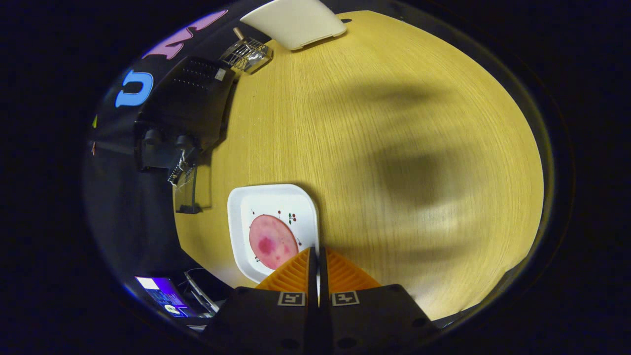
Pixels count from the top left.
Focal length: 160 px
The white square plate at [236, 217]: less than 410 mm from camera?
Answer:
yes
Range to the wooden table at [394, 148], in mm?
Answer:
126
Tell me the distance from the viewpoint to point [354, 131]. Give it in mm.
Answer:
145
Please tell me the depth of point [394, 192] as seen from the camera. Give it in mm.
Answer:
126
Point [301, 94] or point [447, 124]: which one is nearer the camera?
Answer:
point [447, 124]
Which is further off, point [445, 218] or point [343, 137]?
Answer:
point [343, 137]
